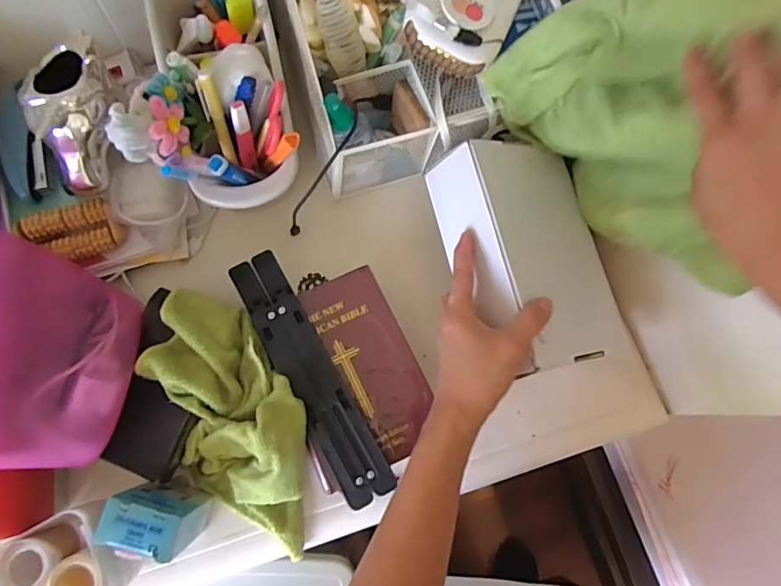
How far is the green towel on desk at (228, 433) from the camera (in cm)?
42.9
